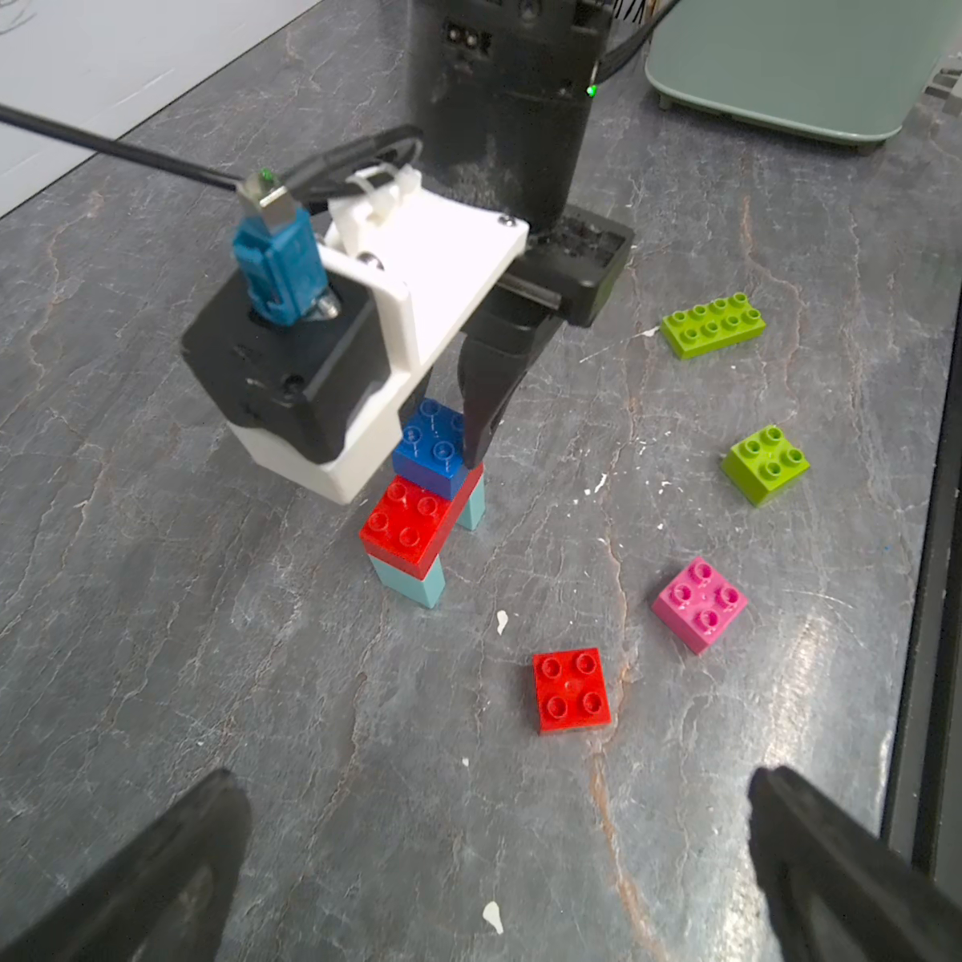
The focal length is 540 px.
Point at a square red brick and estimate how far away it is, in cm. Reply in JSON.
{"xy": [569, 690], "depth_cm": 24.7}
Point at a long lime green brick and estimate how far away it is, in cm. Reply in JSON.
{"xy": [714, 324], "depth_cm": 36.7}
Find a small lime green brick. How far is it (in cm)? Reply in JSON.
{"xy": [765, 463], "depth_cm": 30.0}
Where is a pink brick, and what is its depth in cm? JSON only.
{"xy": [698, 602], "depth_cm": 26.6}
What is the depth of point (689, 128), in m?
0.499
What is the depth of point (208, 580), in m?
0.294
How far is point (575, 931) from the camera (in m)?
0.221
